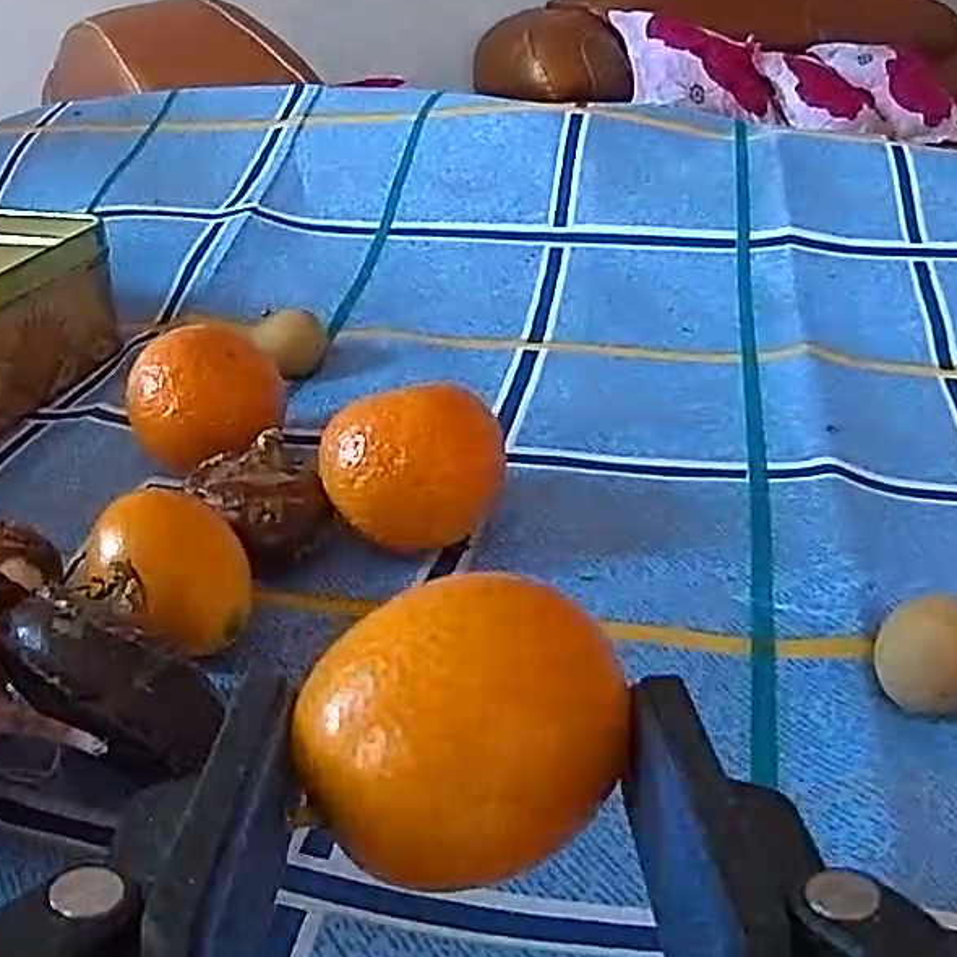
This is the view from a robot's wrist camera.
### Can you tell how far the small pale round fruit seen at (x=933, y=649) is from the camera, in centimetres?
18.6 centimetres

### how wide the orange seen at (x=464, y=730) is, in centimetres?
3.7 centimetres

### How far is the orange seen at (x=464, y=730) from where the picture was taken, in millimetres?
100 millimetres

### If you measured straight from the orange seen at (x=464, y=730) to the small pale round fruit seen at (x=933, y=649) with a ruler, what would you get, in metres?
0.131 metres

